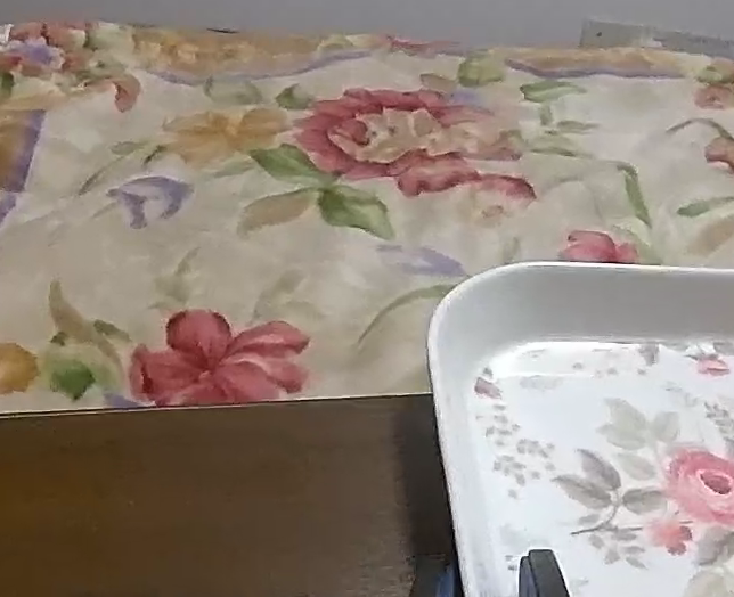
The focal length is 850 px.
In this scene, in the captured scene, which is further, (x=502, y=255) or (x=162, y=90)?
(x=162, y=90)

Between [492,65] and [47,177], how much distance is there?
65.0 centimetres

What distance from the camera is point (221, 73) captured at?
1103 millimetres

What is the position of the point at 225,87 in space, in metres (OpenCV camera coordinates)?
(-0.189, -0.275, 1.074)

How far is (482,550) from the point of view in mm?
171

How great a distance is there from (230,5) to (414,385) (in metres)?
1.492

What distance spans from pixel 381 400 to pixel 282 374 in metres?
0.422

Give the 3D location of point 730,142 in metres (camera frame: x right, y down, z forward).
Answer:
(0.473, -0.216, 1.042)

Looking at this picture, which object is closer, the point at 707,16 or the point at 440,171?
the point at 440,171

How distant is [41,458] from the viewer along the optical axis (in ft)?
0.644

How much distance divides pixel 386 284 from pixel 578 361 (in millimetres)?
500

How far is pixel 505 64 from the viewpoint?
47.02 inches

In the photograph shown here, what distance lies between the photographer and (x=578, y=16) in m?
1.937

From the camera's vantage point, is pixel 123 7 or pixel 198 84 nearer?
pixel 198 84

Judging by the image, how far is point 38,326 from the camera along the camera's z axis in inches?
25.64

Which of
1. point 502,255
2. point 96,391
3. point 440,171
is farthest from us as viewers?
point 440,171

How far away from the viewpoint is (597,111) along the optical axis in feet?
3.575

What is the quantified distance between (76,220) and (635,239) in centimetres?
55.3

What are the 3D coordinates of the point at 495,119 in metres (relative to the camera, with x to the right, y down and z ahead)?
(0.156, -0.226, 1.042)

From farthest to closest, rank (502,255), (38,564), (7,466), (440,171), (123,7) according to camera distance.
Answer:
(123,7) → (440,171) → (502,255) → (7,466) → (38,564)

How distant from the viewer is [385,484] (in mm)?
195

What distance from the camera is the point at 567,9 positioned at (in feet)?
6.325

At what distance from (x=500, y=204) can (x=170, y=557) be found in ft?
2.373
